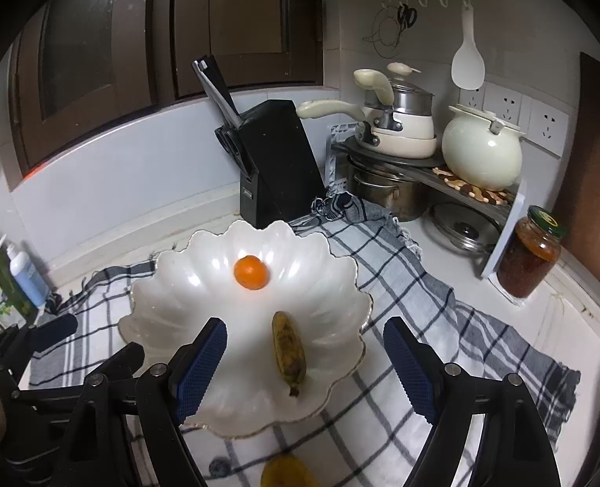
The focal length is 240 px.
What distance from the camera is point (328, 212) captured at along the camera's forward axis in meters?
0.47

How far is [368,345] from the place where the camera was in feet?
0.87

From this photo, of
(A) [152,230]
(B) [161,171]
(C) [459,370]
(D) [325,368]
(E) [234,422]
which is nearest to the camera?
(C) [459,370]

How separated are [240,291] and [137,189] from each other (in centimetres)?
30.0

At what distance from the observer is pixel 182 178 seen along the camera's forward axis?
0.43 meters

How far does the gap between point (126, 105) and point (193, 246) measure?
0.31m

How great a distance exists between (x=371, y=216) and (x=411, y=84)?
0.933 feet

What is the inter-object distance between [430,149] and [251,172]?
34.2cm

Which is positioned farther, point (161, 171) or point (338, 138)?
point (338, 138)

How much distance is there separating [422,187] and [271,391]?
0.44 meters

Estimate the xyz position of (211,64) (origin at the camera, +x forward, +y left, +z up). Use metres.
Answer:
(0.263, 0.129, 0.262)

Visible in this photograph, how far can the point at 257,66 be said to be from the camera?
434 mm

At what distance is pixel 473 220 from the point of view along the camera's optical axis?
1.356 ft

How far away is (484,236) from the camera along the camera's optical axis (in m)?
0.37

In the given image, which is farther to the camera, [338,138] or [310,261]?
[338,138]

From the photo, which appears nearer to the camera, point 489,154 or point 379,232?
point 489,154

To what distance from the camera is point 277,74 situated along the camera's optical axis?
466 millimetres

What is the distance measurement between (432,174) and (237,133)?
0.33 m

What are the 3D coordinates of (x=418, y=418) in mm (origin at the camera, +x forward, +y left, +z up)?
(183, -125, -184)

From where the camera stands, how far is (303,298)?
1.035ft

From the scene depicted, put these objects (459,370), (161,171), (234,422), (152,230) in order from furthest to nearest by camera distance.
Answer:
(152,230), (161,171), (234,422), (459,370)

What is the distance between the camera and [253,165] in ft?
1.23

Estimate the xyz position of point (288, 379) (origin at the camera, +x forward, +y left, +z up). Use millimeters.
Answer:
(208, 12, -131)
